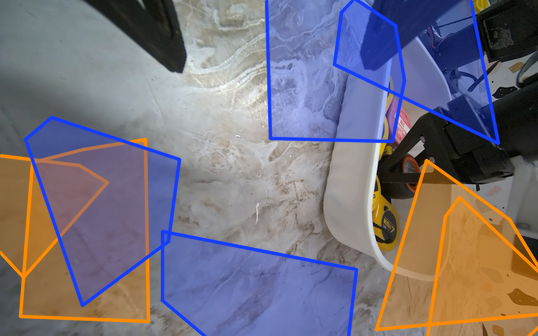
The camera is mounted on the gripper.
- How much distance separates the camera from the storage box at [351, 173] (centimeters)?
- Around 17.8 cm
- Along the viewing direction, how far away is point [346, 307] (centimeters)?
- Around 22.0 cm
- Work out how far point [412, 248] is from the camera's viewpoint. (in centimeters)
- Around 23.3 cm
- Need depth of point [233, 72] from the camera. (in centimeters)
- Around 17.2 cm
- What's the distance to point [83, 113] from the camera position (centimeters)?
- Around 11.8 cm
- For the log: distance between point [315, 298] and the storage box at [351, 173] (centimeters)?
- Around 12.9 cm
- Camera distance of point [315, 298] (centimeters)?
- Around 19.8 cm
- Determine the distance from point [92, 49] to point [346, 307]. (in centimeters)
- Around 31.8 cm
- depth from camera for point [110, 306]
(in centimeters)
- Around 11.7 cm
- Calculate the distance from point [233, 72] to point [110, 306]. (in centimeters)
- Around 18.3 cm
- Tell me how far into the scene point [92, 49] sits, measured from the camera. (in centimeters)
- Around 12.2 cm
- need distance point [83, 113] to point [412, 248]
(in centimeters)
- Around 33.7 cm
